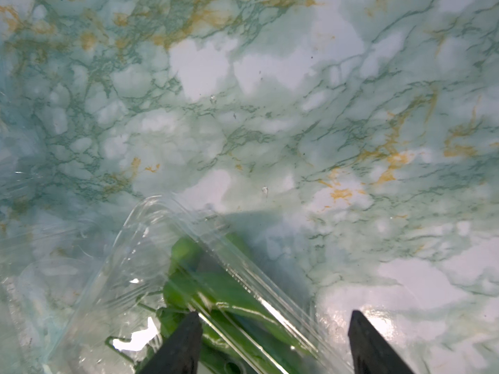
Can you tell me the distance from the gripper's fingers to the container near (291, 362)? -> 9.3 cm
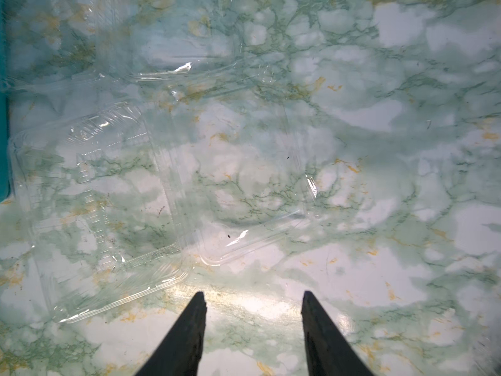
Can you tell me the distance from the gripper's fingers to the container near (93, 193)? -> 25.1 cm
